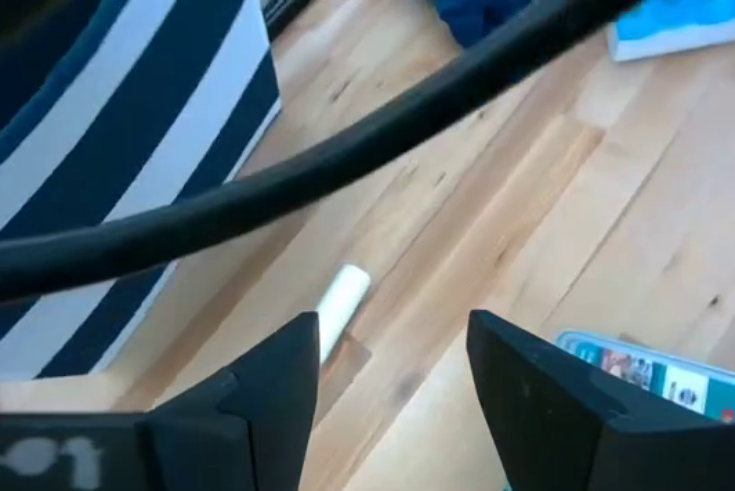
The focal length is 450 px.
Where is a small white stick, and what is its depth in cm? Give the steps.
Location: (343, 299)
Opposite edges: (318, 303), (348, 321)
Apparent size = sqrt((348 - 318)**2 + (321 - 303)**2) = 35 px
Real size ~ 2.8 cm
Distance from the camera = focal length * real size / apparent size = 450 * 2.8 / 35 = 36.0 cm
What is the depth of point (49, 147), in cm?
23.0
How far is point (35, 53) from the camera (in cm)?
21.0
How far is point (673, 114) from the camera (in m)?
0.36
